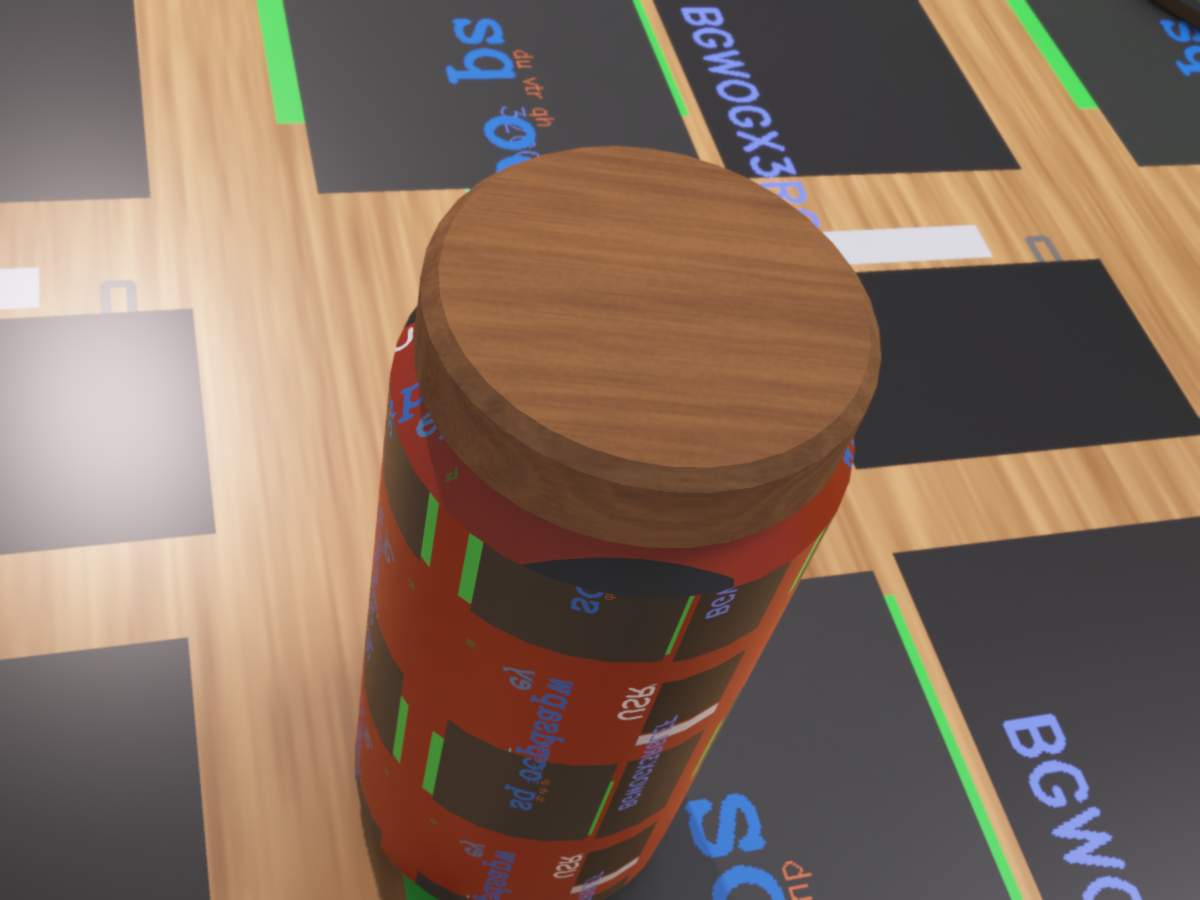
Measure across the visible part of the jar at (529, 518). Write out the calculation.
Physical size ≈ 5.6 cm
Edge pixels: (381, 476), (792, 592)
Apparent size = sqrt((792 - 381)^2 + (592 - 476)^2) = 427 px
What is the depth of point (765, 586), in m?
0.175
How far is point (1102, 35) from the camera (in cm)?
48.3
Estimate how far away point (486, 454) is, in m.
0.160
